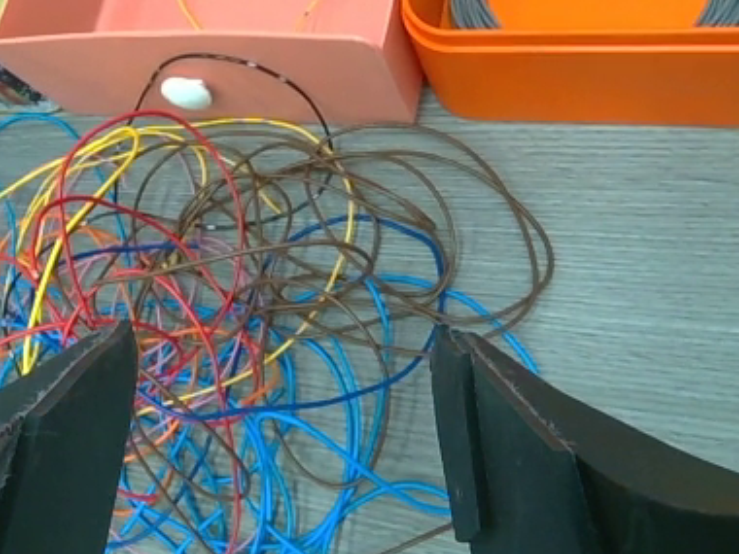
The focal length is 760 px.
**Question:** Determine the left-right offset of the bright orange tray at (646, 76) from the fingertips.
A: left by 11.6 cm
B: right by 11.6 cm
**Answer:** B

**Question:** what's the forward distance to the bright orange tray at (646, 76) from the fingertips along the tool axis
A: 42.3 cm
B: 22.9 cm
C: 12.3 cm
D: 78.4 cm
**Answer:** C

